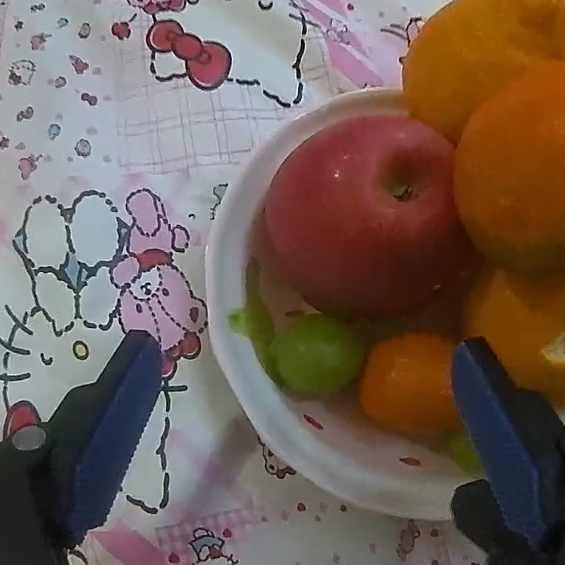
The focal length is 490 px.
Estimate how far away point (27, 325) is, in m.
0.18
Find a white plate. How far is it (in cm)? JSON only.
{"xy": [382, 473], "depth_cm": 16.9}
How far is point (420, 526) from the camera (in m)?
0.17
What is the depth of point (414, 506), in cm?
15.6
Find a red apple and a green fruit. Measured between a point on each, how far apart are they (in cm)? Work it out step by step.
Red apple: at (365, 234), depth ~ 15.9 cm
Green fruit: at (317, 355), depth ~ 17.3 cm
Gap in the image plane ~ 4.8 cm
Depth gap = 17.3 - 15.9 = 1.4 cm
Total distance = sqrt(gap in the image plane**2 + depth gap**2) = sqrt(4.8**2 + 1.4**2) = 5.0 cm
